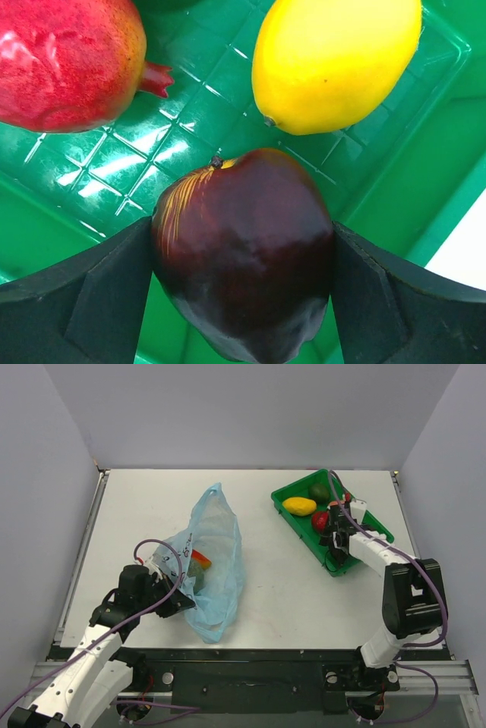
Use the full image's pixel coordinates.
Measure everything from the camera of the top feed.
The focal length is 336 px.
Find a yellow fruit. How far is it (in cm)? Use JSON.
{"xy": [334, 58], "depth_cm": 12.7}
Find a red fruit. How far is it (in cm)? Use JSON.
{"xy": [37, 62], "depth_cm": 11.4}
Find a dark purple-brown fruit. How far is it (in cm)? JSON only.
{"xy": [245, 247], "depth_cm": 10.6}
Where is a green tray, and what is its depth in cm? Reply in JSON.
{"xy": [461, 139], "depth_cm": 16.0}
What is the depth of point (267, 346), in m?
0.115
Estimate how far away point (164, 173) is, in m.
0.191
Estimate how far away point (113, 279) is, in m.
0.092
